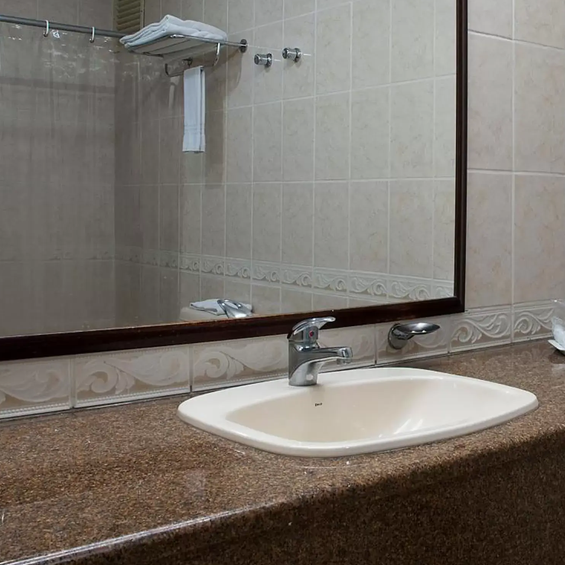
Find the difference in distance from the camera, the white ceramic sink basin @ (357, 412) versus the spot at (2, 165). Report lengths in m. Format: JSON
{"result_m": 0.20}
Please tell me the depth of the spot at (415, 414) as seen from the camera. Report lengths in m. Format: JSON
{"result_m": 1.50}
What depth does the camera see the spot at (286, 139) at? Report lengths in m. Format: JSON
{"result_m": 1.55}
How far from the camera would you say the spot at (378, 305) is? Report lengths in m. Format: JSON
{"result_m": 1.64}
